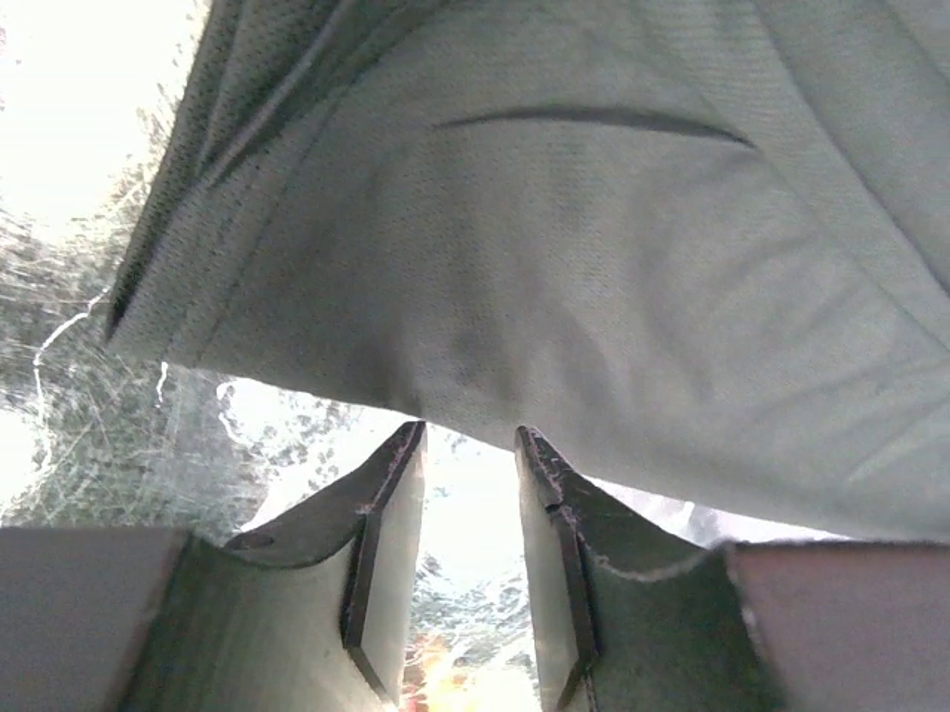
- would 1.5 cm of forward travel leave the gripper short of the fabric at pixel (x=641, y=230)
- yes
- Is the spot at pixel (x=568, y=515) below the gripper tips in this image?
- yes
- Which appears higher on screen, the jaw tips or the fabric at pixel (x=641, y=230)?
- the fabric at pixel (x=641, y=230)
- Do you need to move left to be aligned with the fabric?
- no
